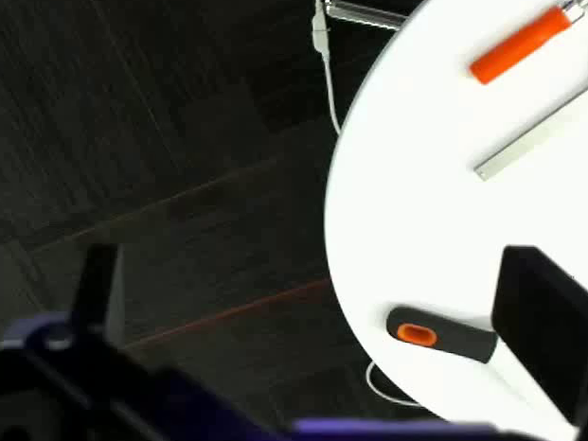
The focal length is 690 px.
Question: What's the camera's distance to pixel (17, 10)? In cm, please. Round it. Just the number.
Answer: 127

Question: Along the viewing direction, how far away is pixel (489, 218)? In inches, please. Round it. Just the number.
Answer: 27

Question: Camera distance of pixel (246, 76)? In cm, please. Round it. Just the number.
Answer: 137

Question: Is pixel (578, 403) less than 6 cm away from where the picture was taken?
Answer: no

